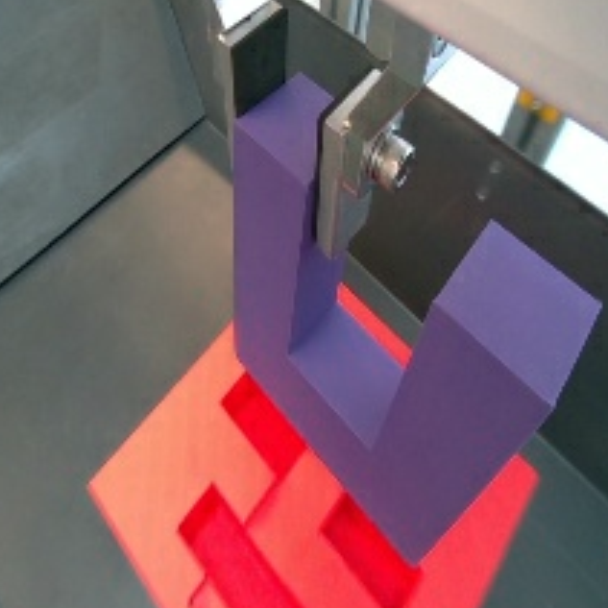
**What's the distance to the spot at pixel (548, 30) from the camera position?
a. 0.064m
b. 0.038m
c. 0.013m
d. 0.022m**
a. 0.064m

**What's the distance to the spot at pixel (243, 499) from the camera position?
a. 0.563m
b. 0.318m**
b. 0.318m

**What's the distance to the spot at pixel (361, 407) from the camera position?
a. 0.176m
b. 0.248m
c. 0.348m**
a. 0.176m

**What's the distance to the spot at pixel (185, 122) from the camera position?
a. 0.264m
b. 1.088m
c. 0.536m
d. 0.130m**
c. 0.536m

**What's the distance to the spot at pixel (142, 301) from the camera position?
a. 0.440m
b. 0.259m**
a. 0.440m

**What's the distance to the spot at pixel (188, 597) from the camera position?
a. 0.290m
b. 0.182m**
a. 0.290m

